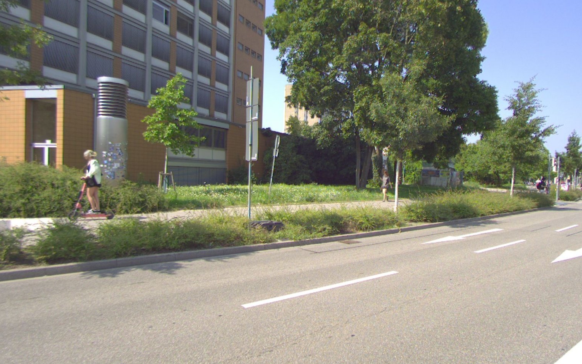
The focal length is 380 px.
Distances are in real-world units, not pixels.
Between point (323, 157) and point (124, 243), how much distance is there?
30.6 metres

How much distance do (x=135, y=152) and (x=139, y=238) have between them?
1546 cm

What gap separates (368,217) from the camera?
1117cm

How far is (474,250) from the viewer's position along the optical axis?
326 inches

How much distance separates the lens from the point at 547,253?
7934 mm

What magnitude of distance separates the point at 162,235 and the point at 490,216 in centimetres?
1386

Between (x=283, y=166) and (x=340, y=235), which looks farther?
(x=283, y=166)

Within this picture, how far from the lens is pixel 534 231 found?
37.6ft

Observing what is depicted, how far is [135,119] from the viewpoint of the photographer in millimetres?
21567

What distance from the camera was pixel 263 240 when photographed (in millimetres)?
8513

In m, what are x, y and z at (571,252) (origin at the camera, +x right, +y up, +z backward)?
(6.13, -1.47, -8.03)

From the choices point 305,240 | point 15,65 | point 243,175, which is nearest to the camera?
point 15,65

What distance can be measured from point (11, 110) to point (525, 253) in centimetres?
2256

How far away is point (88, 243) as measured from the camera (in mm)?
7817

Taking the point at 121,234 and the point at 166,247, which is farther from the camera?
the point at 166,247

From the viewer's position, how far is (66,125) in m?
18.3

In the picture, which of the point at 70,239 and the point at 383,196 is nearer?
the point at 70,239

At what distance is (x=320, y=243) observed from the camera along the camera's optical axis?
910 centimetres

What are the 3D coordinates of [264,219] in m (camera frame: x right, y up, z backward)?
(-0.67, -0.93, -9.88)

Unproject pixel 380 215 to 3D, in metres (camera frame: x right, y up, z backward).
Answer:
(2.77, -0.99, -11.52)

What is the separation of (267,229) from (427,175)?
31.9 metres

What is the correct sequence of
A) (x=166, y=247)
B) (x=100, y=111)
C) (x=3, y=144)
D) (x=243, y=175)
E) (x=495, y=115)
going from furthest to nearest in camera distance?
(x=243, y=175)
(x=495, y=115)
(x=3, y=144)
(x=100, y=111)
(x=166, y=247)

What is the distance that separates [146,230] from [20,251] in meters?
2.13
